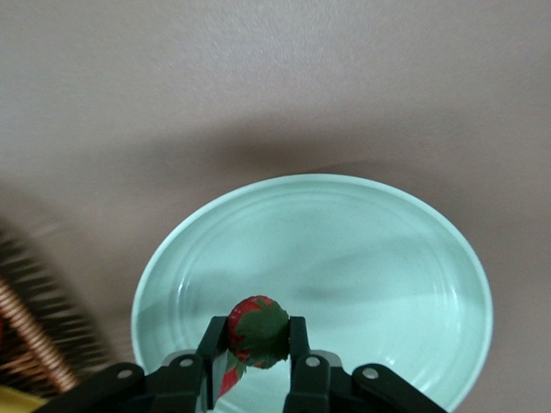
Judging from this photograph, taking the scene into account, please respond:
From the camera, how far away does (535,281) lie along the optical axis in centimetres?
20.0

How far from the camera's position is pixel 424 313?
0.650ft

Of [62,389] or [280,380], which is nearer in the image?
[62,389]

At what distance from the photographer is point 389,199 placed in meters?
0.16

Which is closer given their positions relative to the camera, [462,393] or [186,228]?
[186,228]

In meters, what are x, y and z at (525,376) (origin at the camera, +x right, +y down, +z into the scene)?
(0.167, 0.112, 0.224)

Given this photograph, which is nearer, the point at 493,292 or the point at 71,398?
the point at 71,398

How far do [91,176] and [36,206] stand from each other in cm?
3.9

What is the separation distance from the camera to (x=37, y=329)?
0.568 feet

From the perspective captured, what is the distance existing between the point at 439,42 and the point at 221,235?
14.5 centimetres

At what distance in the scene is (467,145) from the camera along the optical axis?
0.569 feet

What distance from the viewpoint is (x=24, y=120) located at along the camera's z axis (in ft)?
0.56

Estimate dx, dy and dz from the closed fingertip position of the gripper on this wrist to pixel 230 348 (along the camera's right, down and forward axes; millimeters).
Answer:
(-11, -1, -17)

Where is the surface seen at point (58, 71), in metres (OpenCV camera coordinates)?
(-0.108, -0.068, 0.163)

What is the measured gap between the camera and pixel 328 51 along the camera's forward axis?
0.16m

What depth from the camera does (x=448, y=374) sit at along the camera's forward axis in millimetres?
201

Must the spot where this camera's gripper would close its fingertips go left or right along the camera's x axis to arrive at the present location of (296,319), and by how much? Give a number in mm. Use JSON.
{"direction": "right", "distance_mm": 19}

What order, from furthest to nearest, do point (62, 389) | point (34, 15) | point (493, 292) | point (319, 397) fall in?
point (493, 292) → point (62, 389) → point (34, 15) → point (319, 397)

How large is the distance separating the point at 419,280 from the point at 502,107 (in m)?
0.10

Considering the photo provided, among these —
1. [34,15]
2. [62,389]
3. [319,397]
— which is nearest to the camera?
[319,397]

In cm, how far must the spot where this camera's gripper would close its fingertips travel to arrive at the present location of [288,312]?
4.2

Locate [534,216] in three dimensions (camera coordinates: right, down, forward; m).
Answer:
(0.144, 0.003, 0.186)

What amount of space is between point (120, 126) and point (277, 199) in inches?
3.52

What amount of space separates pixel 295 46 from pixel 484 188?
0.13 meters

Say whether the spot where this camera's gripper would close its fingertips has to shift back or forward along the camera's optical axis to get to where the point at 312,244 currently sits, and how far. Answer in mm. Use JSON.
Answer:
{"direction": "forward", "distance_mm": 23}

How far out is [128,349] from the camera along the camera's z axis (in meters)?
0.22

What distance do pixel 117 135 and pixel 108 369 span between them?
11.5 cm
